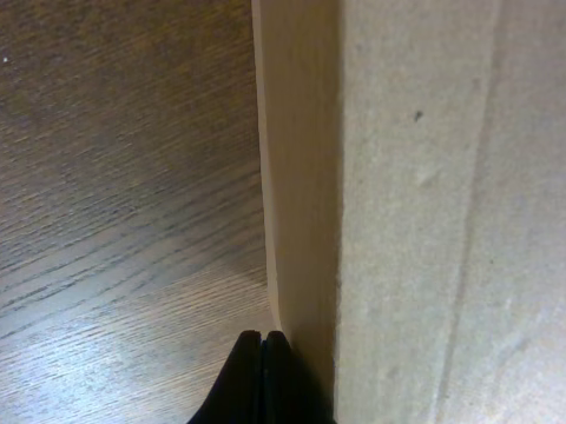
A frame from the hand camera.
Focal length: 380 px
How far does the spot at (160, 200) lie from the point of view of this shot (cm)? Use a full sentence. Along the camera's viewing axis, the spot at (160, 200) is 15.6 cm out.
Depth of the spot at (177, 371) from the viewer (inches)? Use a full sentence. Relative to the camera, the spot at (177, 371) sits at a depth of 7.7 in.
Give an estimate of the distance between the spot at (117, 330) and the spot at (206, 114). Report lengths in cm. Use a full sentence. The distance of the spot at (117, 330) from the spot at (206, 114) is about 11.1 cm.
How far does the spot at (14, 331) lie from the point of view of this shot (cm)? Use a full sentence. The camera is separated from the spot at (14, 331) by 16.9 cm.
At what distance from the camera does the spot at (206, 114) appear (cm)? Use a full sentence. The depth of the spot at (206, 114) is 14.6 cm.
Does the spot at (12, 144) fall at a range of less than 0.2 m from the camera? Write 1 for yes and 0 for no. 1
